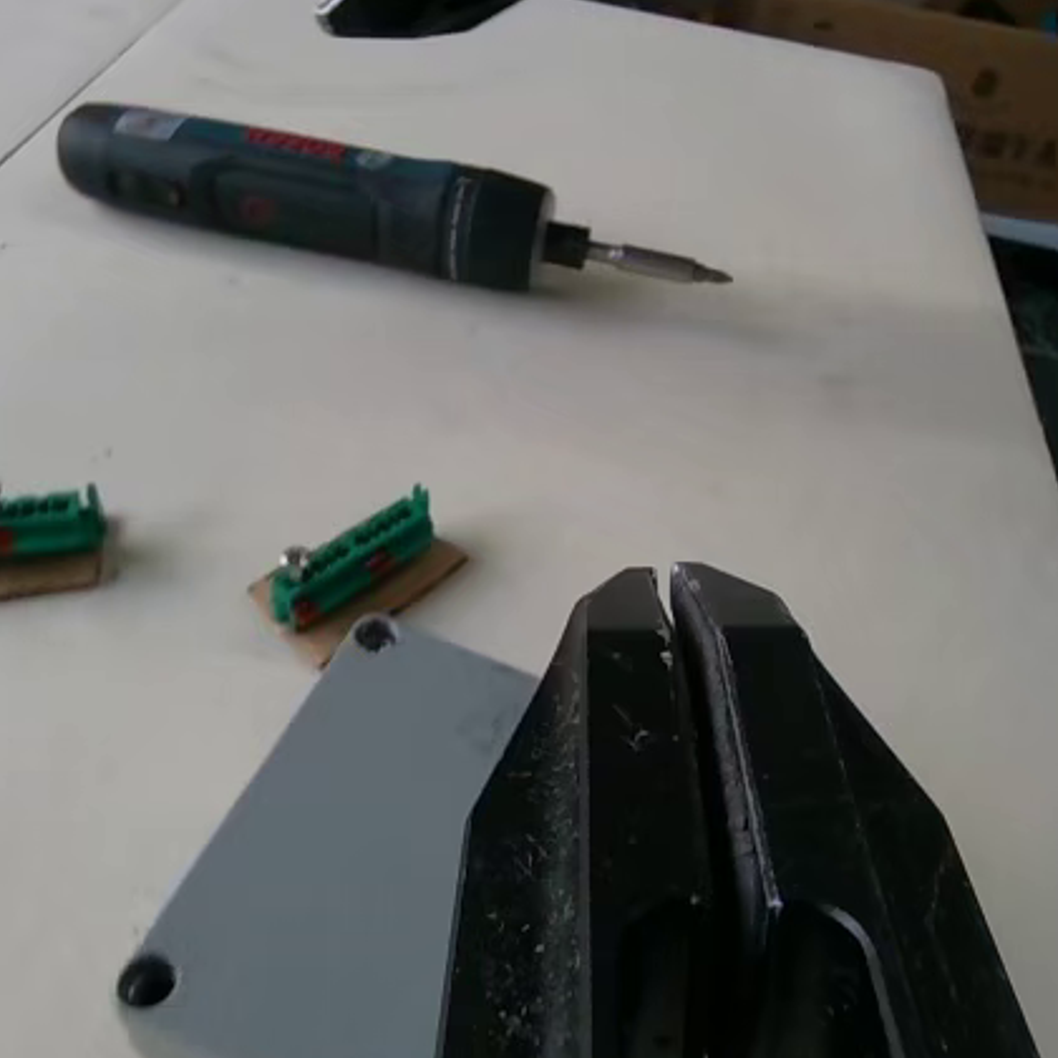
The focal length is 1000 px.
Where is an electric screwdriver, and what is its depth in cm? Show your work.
Pixel: (308, 187)
Endpoints: (58, 146), (721, 272)
Size in pixels = √((721 − 58)² + (272 − 146)²) = 675 px
Physical size ≈ 23.5 cm
Depth = focal length × physical size ÷ size in pixels = 1000 × 23.5 ÷ 675 = 34.8 cm
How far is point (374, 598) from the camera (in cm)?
25.4
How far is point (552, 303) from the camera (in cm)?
35.7
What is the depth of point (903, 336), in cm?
37.9
